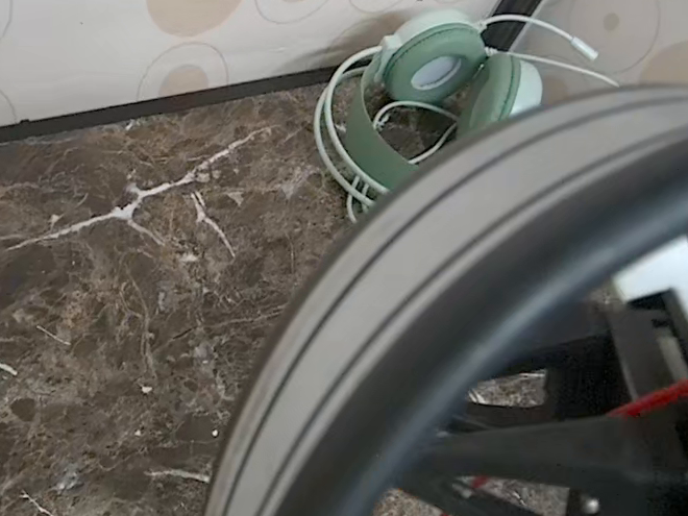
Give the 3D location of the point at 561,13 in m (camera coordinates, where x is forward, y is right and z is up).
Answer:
(0.868, 0.241, 0.268)

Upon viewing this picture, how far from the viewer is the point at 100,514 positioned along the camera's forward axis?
434 millimetres

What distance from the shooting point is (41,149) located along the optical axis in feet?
1.846

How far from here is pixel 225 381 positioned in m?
0.518

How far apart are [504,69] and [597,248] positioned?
0.667 meters

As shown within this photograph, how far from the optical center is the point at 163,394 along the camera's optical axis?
1.620ft

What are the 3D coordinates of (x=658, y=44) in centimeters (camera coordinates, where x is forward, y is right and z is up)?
(79.3, 31.3, 20.9)

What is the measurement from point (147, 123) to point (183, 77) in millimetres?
84

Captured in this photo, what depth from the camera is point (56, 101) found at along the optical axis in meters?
0.611

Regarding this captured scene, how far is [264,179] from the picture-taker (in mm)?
640

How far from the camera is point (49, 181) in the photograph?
549 millimetres

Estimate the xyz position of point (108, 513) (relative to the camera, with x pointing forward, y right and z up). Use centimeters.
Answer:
(43.6, -15.3, -15.4)

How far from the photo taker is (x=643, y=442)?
229 mm

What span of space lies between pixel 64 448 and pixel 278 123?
1.187ft

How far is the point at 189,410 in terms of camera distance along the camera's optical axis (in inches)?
19.49
